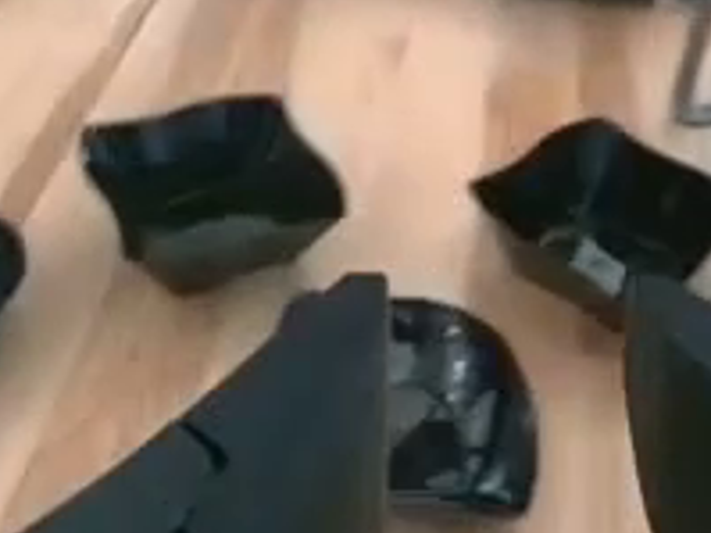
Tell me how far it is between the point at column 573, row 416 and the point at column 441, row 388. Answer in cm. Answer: About 5.0 centimetres
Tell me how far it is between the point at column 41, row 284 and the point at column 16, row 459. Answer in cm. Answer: About 8.0 centimetres
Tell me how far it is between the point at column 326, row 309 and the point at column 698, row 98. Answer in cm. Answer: About 49.9 centimetres
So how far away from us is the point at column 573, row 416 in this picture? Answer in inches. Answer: About 16.1 inches
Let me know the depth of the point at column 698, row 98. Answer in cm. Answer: About 55.8 centimetres
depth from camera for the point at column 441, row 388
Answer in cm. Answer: About 39.5 centimetres
